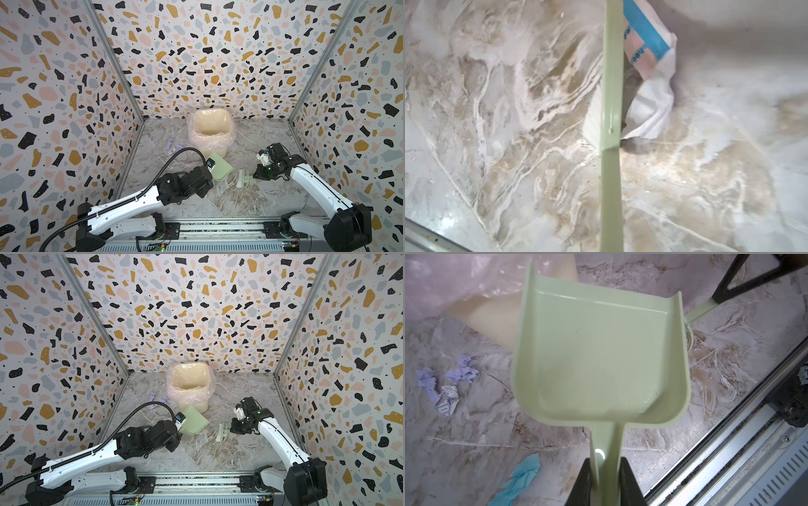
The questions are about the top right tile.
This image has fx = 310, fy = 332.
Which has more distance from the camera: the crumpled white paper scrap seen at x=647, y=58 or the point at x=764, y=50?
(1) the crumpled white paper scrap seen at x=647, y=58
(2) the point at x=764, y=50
1
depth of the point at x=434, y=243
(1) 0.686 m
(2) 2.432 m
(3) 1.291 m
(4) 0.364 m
4
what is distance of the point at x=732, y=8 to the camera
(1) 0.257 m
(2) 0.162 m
2
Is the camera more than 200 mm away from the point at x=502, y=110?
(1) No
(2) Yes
2
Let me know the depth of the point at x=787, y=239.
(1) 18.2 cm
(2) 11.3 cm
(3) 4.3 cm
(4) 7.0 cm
1
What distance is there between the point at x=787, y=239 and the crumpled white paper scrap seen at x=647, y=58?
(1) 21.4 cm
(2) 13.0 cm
2
